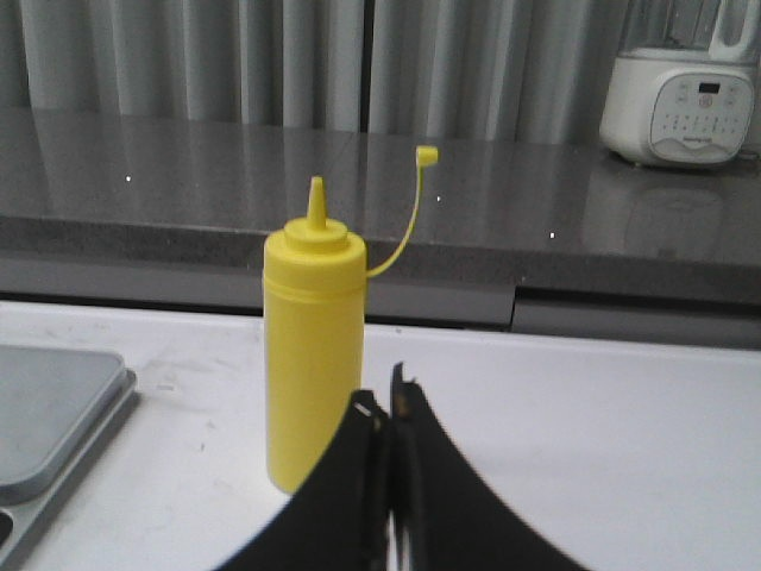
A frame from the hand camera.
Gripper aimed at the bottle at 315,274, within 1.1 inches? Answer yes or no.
No
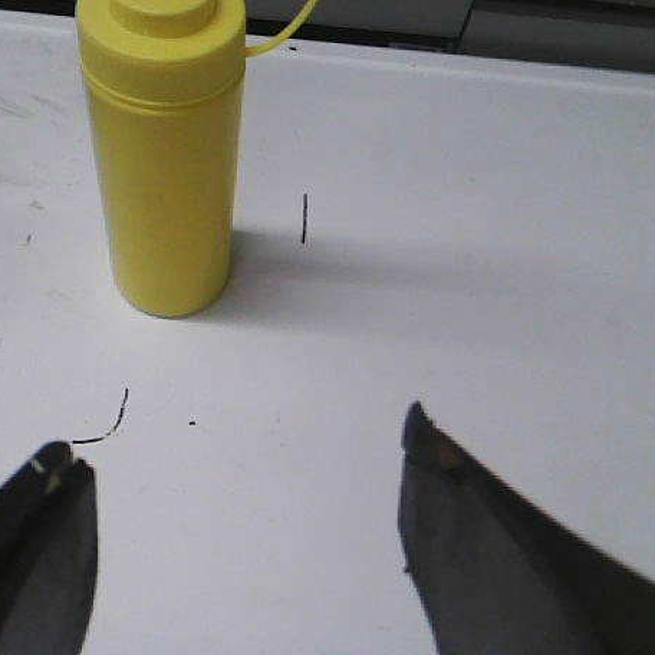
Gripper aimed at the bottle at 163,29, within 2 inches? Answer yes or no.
No
